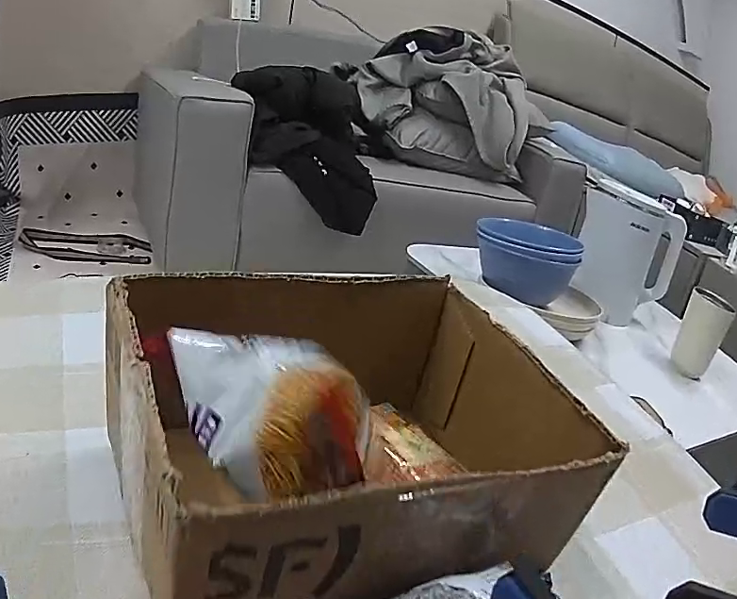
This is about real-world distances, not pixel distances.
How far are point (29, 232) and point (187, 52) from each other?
43.96 inches

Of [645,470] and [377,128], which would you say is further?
[377,128]

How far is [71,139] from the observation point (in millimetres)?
2486

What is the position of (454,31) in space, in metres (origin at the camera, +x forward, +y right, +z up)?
(2.455, 0.442, 1.233)

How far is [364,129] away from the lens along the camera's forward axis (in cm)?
244.7

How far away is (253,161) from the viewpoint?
6.203 ft

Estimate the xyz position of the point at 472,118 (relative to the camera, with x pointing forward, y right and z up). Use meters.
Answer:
(2.353, 0.459, 0.768)

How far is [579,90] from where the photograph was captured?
319.2 centimetres

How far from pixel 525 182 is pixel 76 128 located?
2.103 meters

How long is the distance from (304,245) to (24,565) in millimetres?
1729

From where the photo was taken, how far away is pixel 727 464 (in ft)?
2.996

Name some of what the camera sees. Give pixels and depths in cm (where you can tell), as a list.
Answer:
- orange cracker pack (405, 449)
- cup (701, 328): 107.3 cm
- sofa (424, 215): 215.1 cm
- open cardboard box (311, 566): 22.5 cm

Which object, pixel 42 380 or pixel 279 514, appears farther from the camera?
pixel 42 380

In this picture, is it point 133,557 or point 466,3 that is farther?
point 466,3

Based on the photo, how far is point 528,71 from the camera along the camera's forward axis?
300.8 cm

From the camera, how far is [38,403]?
1.359ft

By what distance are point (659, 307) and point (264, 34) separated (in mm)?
2007

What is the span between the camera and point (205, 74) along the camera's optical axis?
8.013 ft
